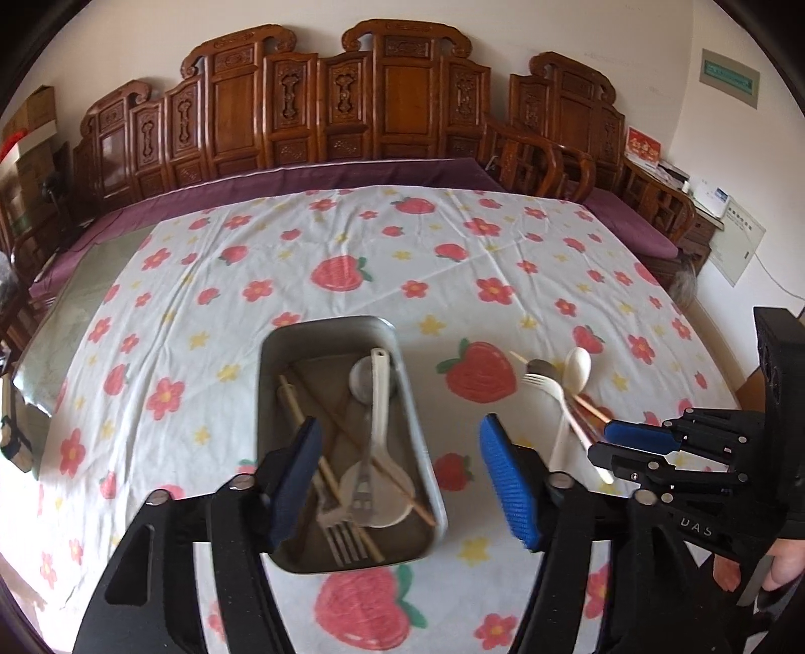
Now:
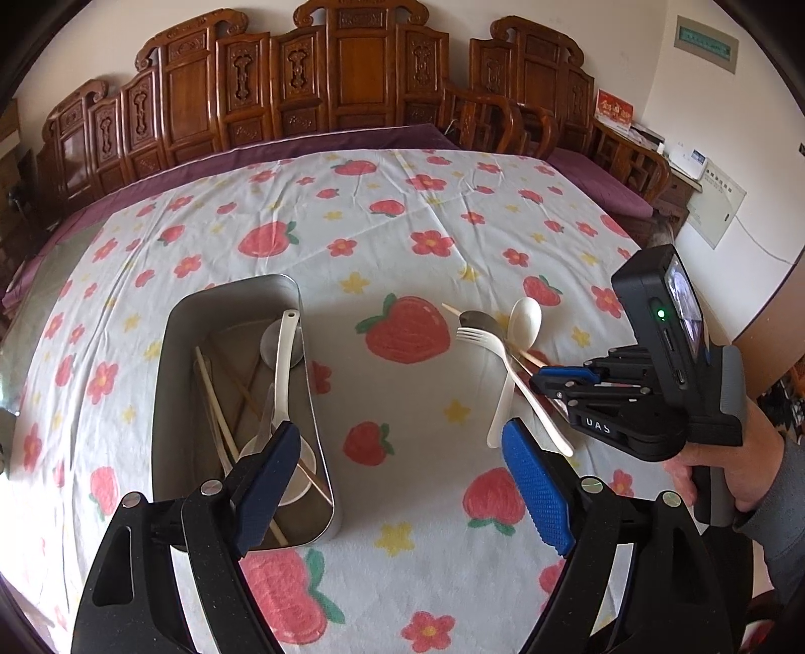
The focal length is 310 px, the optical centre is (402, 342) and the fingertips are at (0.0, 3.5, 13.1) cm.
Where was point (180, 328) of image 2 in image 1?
[270, 358]
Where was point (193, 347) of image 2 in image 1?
[277, 375]
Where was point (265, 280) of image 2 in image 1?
[359, 321]
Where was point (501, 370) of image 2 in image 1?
[558, 410]
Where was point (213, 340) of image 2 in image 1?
[296, 369]
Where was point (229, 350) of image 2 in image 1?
[315, 380]
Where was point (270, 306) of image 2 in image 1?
[362, 344]
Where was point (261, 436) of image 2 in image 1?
[362, 465]
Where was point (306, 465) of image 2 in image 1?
[406, 491]
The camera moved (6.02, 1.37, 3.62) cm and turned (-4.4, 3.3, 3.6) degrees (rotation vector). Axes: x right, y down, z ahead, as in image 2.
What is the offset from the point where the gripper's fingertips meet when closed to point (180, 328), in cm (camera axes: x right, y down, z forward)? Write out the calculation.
Same point in image 1: (270, 358)
Lens distortion: too large to triangulate
Depth ≈ 22.4 cm
Right of the camera ≈ -19.6 cm
Down from the camera ≈ -1.2 cm
Offset = (right, down, depth) - fingertips = (-19.6, -1.2, 22.4) - (0.0, 3.5, 13.1) = (-19.6, -4.7, 9.3) cm
If I closed now, would that point be between the fingertips? no
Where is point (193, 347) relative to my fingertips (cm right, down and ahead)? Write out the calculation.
Same point in image 1: (277, 375)
Lens distortion: too large to triangulate
Depth ≈ 24.4 cm
Right of the camera ≈ -19.6 cm
Down from the camera ≈ 0.5 cm
Offset = (right, down, depth) - fingertips = (-19.6, 0.5, 24.4) - (0.0, 3.5, 13.1) = (-19.6, -3.0, 11.3) cm
If I closed now, would that point be between the fingertips? no
